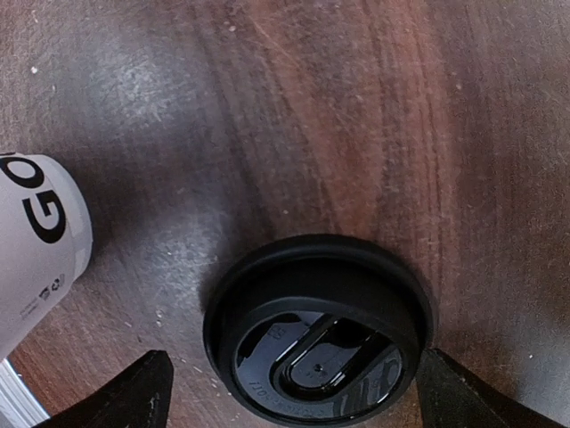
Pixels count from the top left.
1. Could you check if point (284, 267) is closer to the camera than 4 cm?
no
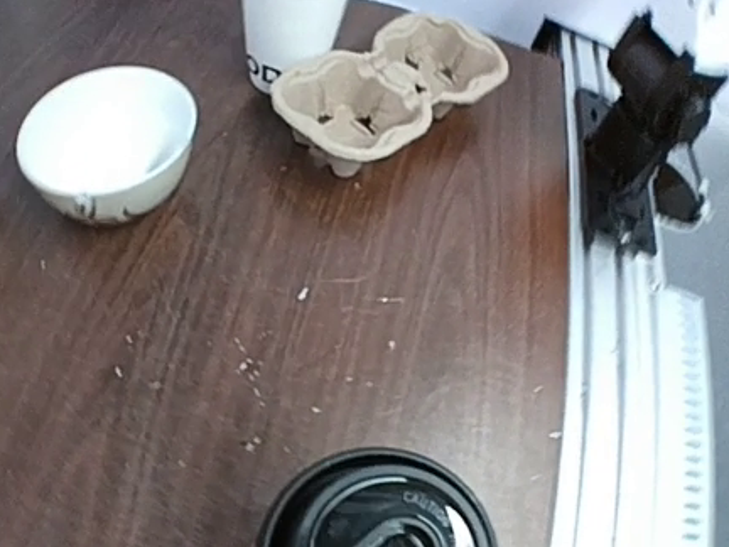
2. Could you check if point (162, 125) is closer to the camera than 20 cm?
no
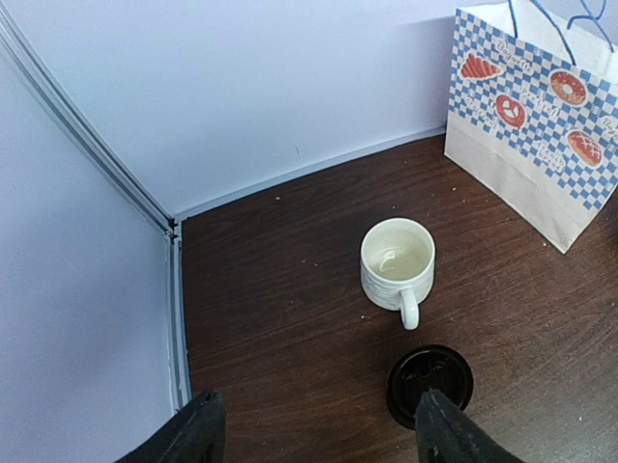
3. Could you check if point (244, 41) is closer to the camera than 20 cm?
no
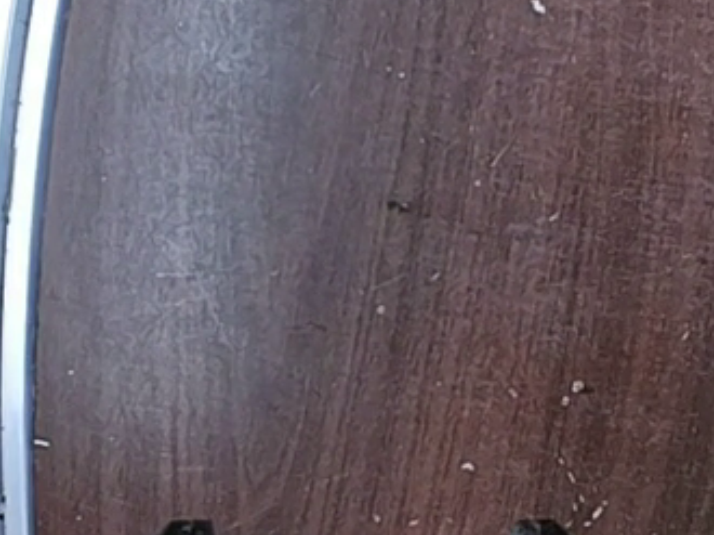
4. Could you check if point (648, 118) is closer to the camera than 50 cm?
yes
